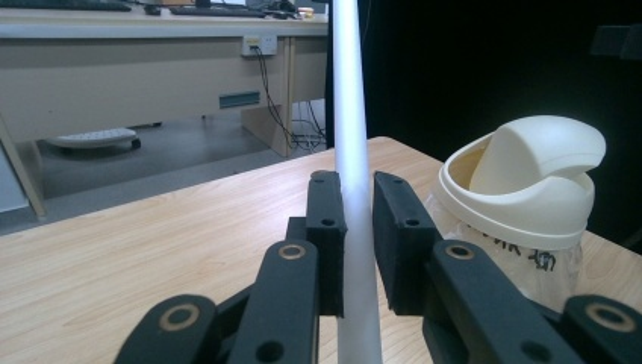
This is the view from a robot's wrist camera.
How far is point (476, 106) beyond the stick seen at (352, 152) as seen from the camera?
About 1102 millimetres

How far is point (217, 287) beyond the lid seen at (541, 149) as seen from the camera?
About 85 millimetres

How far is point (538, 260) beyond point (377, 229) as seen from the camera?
About 182 millimetres

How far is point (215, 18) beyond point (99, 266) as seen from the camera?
About 1005 millimetres

